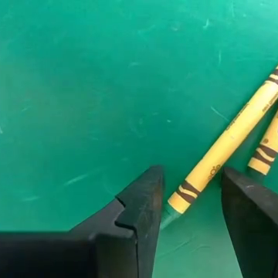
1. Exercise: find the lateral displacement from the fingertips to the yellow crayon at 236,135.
right by 1.6 centimetres
